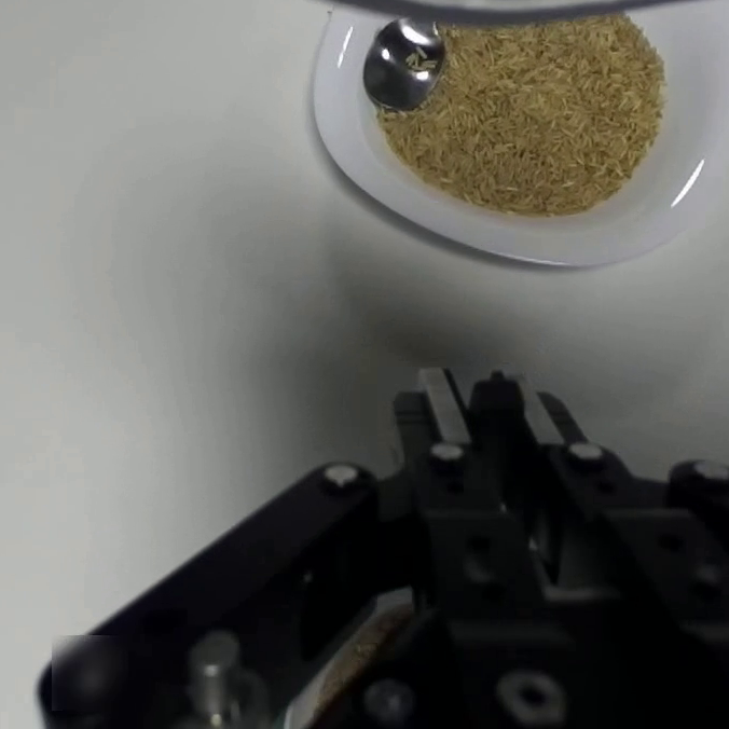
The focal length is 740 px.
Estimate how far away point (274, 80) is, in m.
0.417
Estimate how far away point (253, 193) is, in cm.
39.8
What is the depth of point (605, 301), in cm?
37.2
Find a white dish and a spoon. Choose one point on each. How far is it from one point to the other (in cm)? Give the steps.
White dish: pixel (700, 35), depth ~ 38.7 cm
Spoon: pixel (402, 67), depth ~ 39.1 cm
Offset across the image ~ 15.6 cm
Depth offset = 39.1 - 38.7 = 0.4 cm
Total distance = sqrt(offset across the image**2 + depth offset**2) = sqrt(15.6**2 + 0.4**2) = 15.6 cm
